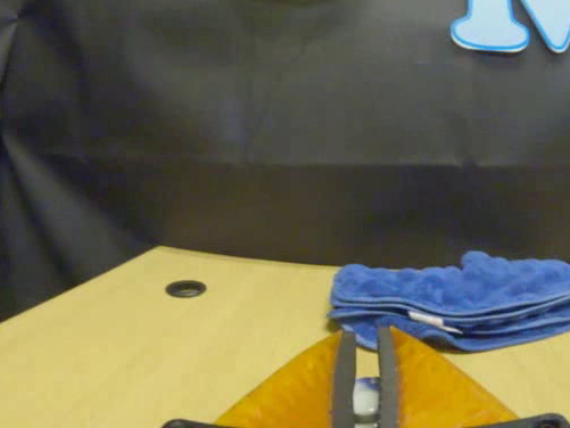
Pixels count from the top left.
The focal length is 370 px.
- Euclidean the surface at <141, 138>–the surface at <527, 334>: 63.8 cm.
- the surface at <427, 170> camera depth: 48.1 cm.
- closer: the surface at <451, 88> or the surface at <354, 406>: The surface at <354, 406>.
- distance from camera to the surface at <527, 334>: 30.5 cm.
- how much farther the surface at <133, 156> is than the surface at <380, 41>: 13.7 cm.
